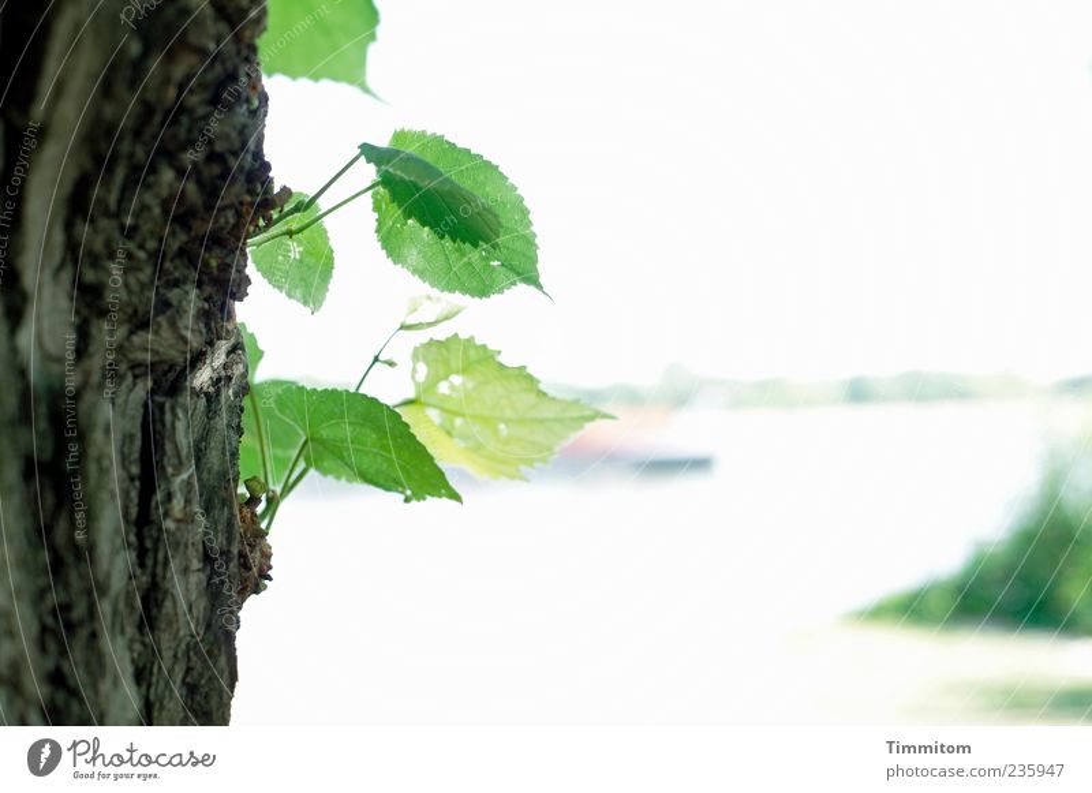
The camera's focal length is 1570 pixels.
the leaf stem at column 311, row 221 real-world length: 5 cm
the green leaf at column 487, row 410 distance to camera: 58 cm
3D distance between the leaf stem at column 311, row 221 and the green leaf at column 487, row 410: 9 cm
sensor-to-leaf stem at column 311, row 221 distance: 56 cm
